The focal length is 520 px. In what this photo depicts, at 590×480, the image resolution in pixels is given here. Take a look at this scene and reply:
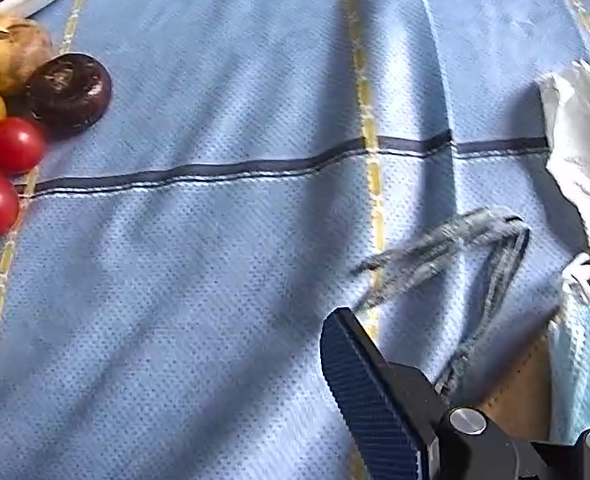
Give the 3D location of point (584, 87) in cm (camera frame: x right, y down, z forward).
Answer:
(13.8, -6.2, 20.4)

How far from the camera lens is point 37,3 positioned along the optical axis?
23.4 cm

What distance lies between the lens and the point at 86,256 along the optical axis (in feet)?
0.653

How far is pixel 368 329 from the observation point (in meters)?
0.179

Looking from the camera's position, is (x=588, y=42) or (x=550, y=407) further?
(x=588, y=42)

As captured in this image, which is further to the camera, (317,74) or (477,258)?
(317,74)

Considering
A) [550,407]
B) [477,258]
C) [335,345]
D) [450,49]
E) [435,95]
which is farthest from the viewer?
[450,49]

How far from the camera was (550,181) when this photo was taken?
204mm

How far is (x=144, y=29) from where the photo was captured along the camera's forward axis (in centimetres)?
25.0

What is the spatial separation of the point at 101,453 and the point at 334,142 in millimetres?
151

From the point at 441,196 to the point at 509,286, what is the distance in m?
0.044

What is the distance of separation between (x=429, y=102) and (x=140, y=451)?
0.178 m

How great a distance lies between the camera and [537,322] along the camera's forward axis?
0.183 meters

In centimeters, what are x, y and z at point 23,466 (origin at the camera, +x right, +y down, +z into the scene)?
(-9.6, 9.1, 16.4)

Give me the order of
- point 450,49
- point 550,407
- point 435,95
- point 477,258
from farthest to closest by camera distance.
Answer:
1. point 450,49
2. point 435,95
3. point 477,258
4. point 550,407

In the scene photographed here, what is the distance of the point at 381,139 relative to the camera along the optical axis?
206mm

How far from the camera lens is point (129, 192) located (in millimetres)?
211

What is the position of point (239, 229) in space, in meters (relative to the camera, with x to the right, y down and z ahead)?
(-0.022, -0.004, 0.201)

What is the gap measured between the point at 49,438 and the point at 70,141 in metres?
0.136

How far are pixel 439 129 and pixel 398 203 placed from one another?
0.126 ft

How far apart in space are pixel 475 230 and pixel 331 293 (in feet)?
0.189

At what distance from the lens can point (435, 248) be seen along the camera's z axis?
183 mm
